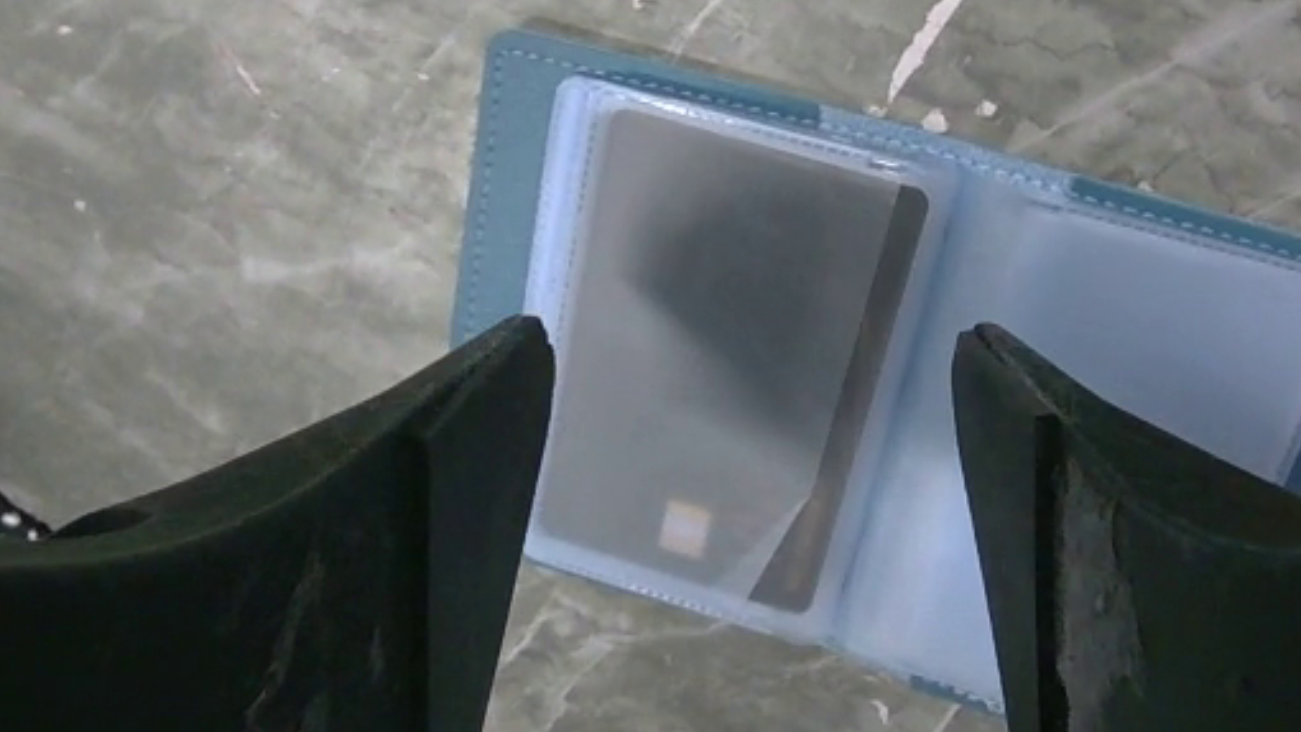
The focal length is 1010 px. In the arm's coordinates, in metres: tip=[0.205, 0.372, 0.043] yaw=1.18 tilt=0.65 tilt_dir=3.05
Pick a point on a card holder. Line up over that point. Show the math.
Card holder: pixel (756, 266)
Going straight down, the gripper lands at: (806, 274)
Offset right in the picture: about -0.008 m
Offset up in the picture: about 0.001 m
Picture right, in the arm's axes = (cos(yaw), sin(yaw)) = (cos(1.18), sin(1.18)) = (0.381, 0.925)
Picture up, in the arm's axes = (-sin(yaw), cos(yaw)) = (-0.925, 0.381)
Move = offset right * picture right + offset up * picture up = -0.008 * (0.381, 0.925) + 0.001 * (-0.925, 0.381) = (-0.004, -0.007) m
New position = tip + move = (0.205, 0.372) + (-0.004, -0.007) = (0.201, 0.365) m
Distance to move = sqrt((-0.004)^2 + (-0.007)^2) = 0.008 m
Lined up already (within 0.02 m)? 0.008 < 0.02, so yes
